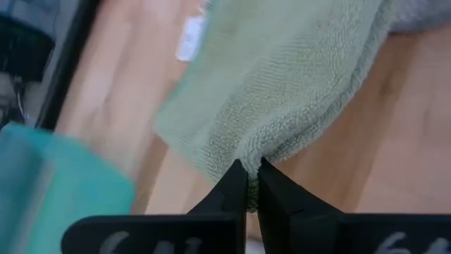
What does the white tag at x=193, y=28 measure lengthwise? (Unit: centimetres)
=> Probably 5.2 centimetres.
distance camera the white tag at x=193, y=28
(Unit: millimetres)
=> Maybe 250 millimetres.
